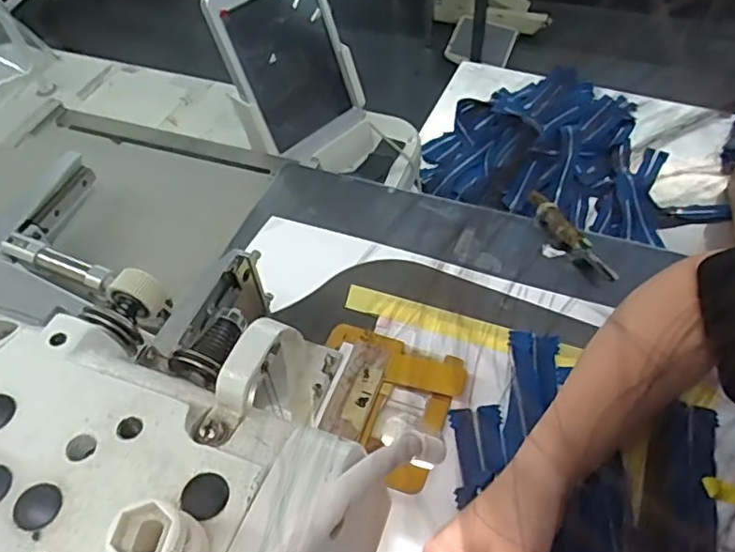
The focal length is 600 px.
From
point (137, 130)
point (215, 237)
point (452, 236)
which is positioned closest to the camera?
point (452, 236)

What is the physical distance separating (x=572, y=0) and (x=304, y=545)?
260.8cm

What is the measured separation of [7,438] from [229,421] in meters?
0.063

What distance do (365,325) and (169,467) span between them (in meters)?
0.340

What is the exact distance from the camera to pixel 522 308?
0.502 meters

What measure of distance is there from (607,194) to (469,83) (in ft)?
1.197

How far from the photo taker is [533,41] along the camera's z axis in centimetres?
218.1

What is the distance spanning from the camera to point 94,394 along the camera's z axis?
0.184 m

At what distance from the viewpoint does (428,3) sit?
90.37 inches

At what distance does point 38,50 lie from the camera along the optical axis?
2.945 ft

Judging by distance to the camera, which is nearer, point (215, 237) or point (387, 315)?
point (387, 315)

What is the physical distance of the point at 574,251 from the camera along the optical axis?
538 millimetres

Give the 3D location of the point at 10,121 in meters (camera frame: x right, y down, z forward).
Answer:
(-0.556, -0.240, 0.962)

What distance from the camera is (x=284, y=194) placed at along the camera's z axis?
600 millimetres

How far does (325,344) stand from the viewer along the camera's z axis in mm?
490

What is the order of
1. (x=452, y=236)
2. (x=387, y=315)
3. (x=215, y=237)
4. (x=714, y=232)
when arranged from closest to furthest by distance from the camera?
1. (x=387, y=315)
2. (x=452, y=236)
3. (x=215, y=237)
4. (x=714, y=232)

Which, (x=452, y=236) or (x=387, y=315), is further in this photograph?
(x=452, y=236)

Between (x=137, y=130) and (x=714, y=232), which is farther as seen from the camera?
(x=714, y=232)

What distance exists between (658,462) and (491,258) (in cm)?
21.1

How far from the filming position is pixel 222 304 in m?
0.411

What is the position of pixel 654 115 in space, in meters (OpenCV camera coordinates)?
(0.507, -0.283, 1.061)

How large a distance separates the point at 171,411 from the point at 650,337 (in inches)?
13.44

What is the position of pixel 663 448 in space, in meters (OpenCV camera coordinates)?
(0.217, 0.126, 0.433)
